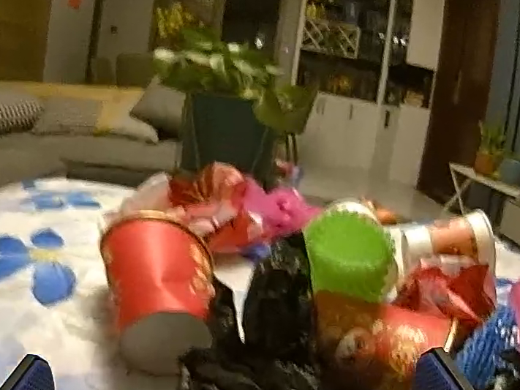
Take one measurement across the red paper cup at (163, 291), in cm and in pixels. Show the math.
True size ~ 6.1 cm
Endpoints: (113, 301), (212, 282)
Apparent size = sqrt((212 - 113)**2 + (301 - 282)**2) = 101 px
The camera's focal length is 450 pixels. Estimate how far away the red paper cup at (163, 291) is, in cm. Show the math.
Depth = focal length * true size / apparent size = 450 * 6.1 / 101 = 27.2 cm
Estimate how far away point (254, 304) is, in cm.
20.3
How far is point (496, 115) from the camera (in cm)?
303.2
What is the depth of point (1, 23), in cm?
254.3
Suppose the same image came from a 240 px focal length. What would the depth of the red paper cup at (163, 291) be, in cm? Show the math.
Depth = focal length * true size / apparent size = 240 * 6.1 / 101 = 14.5 cm
